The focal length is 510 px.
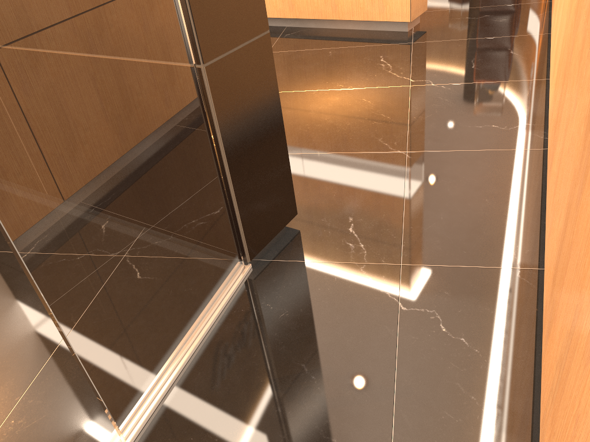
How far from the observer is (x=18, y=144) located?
1156mm

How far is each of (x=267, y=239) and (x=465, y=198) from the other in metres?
1.01

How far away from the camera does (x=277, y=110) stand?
2158 millimetres

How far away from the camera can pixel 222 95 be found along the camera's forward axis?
1851 millimetres

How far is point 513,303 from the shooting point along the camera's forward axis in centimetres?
193

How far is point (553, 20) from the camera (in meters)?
3.88

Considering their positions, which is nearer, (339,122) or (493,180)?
(493,180)

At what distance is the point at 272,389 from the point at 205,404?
0.76 ft

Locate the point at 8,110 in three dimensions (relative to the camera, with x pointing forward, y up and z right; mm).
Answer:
(1125, 244, -630)

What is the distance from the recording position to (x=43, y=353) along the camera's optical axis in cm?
203

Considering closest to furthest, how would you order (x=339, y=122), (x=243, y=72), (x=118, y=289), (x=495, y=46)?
(x=118, y=289) → (x=243, y=72) → (x=339, y=122) → (x=495, y=46)

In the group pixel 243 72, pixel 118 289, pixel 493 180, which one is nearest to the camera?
pixel 118 289

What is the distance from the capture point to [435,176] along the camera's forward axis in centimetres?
271

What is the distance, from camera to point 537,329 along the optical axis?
1.82 metres

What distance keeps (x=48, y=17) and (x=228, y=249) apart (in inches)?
44.7

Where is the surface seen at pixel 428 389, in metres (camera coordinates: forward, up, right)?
(1.68, -0.55, 0.44)

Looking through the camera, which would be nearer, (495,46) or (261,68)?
(261,68)

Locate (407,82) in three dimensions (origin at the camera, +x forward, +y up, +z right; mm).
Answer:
(3820, 1040, 838)

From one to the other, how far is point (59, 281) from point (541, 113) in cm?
291

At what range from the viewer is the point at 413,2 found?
463cm

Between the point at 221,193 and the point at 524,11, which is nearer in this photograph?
the point at 221,193

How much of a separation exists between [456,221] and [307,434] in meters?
1.24

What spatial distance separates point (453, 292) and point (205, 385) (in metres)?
1.01
